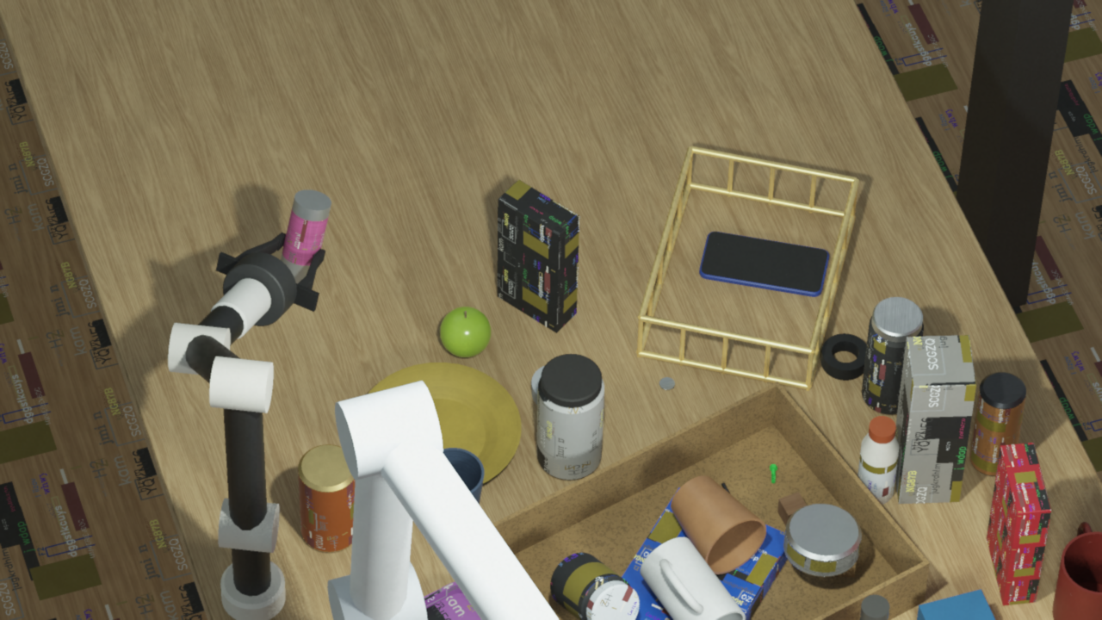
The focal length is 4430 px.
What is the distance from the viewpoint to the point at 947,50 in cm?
676.7

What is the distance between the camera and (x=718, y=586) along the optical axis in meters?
4.846

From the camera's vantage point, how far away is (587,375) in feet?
16.286

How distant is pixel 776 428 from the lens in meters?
5.105

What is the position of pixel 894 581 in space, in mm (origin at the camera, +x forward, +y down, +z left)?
(4884, 300, -380)

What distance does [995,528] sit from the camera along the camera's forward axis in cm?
495.2

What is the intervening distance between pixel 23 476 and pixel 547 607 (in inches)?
80.68

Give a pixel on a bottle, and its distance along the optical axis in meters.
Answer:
[305,231], 5.013 meters

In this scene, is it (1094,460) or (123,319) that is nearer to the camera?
(123,319)

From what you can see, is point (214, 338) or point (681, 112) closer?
point (214, 338)

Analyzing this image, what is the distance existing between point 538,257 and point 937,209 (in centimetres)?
52.6

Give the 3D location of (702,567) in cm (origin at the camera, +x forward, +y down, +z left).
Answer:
(485.9, 28.2, -16.6)

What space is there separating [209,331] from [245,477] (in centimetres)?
17.5

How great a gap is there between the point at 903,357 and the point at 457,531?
2.886 feet

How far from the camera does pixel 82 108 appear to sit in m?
5.402

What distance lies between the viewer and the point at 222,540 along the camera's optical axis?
4.820 metres

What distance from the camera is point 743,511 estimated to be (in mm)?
4897

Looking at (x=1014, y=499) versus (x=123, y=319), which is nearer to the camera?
(x=1014, y=499)
